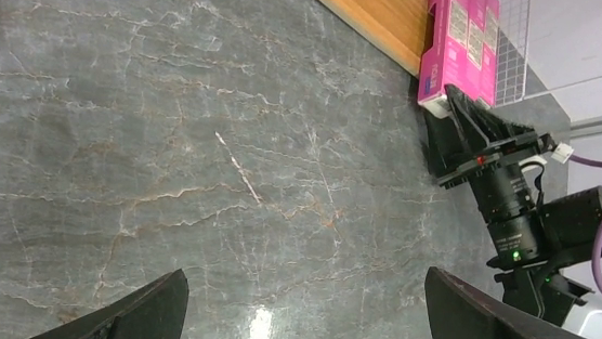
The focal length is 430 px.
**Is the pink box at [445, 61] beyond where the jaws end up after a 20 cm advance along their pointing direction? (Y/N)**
Y

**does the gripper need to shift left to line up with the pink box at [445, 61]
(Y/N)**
N

